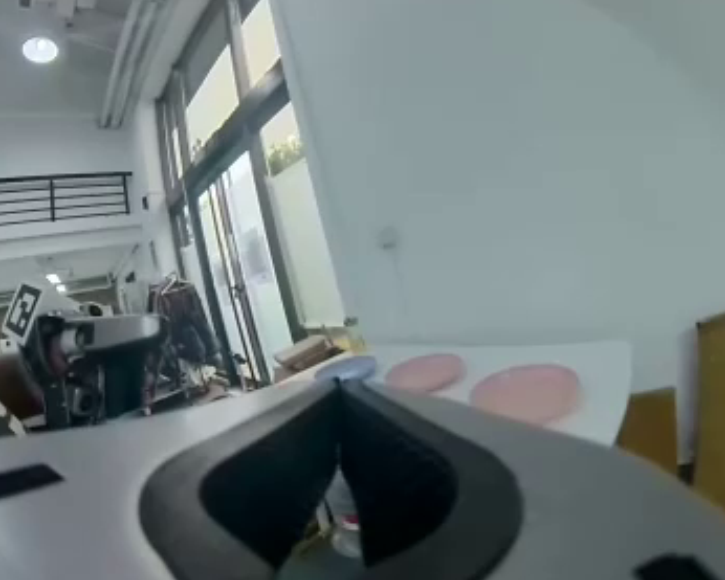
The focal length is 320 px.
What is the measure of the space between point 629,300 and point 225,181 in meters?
3.223

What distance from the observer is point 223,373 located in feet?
12.025

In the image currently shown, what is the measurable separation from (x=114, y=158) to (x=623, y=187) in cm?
657.7

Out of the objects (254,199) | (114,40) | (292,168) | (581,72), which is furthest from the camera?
(114,40)

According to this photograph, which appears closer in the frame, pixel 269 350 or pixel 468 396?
pixel 468 396

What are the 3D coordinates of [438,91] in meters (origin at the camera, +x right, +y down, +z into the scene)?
(0.310, -0.755, 1.052)

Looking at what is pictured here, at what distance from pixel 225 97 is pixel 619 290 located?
11.135ft

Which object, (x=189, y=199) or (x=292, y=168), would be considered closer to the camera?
(x=292, y=168)

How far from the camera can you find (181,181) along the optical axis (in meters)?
3.474

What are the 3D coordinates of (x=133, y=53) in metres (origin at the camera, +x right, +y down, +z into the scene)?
(-3.232, -3.161, 2.968)

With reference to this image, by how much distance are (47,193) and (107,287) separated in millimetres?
2101

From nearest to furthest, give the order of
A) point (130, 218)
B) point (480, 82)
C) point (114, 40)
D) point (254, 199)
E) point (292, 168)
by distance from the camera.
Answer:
1. point (480, 82)
2. point (292, 168)
3. point (254, 199)
4. point (114, 40)
5. point (130, 218)

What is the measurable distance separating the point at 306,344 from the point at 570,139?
1.526 m

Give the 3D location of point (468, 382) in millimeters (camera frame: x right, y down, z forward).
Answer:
(309, 276, 925)

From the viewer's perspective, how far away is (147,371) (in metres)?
0.297

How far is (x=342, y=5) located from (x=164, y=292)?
3.434 m

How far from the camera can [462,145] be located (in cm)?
107.0

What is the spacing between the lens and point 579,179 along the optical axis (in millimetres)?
860

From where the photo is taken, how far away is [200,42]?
2831 millimetres

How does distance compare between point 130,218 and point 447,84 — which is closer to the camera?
point 447,84

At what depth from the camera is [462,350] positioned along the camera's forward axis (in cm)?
117.2

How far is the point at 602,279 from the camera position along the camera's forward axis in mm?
904

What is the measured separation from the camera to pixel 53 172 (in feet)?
11.884
